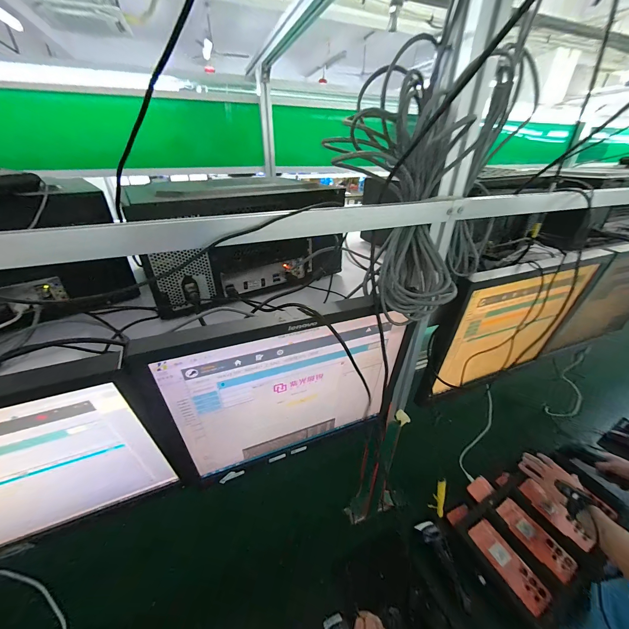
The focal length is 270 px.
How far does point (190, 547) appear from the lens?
1.817ft

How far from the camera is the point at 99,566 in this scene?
459 mm

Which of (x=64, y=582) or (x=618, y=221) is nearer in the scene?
(x=64, y=582)

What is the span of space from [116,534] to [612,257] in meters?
1.062

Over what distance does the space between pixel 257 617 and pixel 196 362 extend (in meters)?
0.601

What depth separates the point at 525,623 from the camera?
535 millimetres

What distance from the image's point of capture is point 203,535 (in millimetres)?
571

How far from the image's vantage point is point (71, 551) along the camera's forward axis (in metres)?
0.436

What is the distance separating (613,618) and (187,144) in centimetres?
229.4

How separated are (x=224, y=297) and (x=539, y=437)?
1.215m

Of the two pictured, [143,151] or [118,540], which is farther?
[143,151]

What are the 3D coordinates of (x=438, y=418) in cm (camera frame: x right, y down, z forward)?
(37.5, 31.6, 81.0)

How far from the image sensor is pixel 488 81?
0.286 metres

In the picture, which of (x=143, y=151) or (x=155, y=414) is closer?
(x=155, y=414)

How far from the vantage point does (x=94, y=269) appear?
0.433 m

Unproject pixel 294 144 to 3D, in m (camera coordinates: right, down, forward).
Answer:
(-0.079, -0.685, 1.076)

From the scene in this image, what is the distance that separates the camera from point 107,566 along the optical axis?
464 mm

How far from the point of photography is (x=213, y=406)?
0.352 metres

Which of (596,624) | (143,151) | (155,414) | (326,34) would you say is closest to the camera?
(155,414)

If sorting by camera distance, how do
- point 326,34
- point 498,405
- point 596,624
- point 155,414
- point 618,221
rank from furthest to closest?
point 498,405 > point 326,34 > point 618,221 > point 596,624 > point 155,414

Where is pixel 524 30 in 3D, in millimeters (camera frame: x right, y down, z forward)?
(223, -301, 283)

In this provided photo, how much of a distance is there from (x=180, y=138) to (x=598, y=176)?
1808 millimetres

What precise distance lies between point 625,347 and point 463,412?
3.002ft
